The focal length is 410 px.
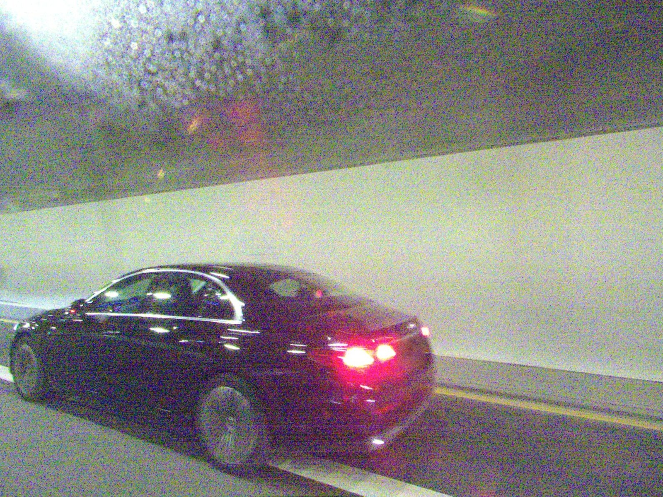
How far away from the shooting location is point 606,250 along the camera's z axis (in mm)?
5606

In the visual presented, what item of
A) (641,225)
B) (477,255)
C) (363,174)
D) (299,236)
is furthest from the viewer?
(299,236)

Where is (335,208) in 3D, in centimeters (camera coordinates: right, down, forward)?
(6, -70, 743)

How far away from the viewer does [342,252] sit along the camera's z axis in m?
7.42

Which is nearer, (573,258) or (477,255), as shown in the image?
(573,258)

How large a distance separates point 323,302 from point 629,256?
480cm

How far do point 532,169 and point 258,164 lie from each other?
4725 millimetres

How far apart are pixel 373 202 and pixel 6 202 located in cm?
1300

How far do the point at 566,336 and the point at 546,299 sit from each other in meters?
0.52

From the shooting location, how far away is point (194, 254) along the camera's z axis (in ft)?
30.3

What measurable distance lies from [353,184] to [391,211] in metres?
0.82

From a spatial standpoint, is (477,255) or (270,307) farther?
(477,255)

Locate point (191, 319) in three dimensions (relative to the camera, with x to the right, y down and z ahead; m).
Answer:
(-1.12, 0.54, 3.17)

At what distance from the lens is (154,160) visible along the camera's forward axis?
29.9ft

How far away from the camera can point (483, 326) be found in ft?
20.1

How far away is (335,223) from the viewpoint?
7476 mm

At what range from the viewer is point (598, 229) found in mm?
5656

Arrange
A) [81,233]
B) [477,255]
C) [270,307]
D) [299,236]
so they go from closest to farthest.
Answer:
[270,307], [477,255], [299,236], [81,233]

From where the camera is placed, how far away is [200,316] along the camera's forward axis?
10.1 feet

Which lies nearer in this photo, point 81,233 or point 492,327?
point 492,327

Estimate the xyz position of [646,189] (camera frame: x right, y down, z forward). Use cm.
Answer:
(393, -71, 538)

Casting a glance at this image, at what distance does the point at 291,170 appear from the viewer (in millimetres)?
7608

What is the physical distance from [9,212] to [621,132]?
53.7 feet
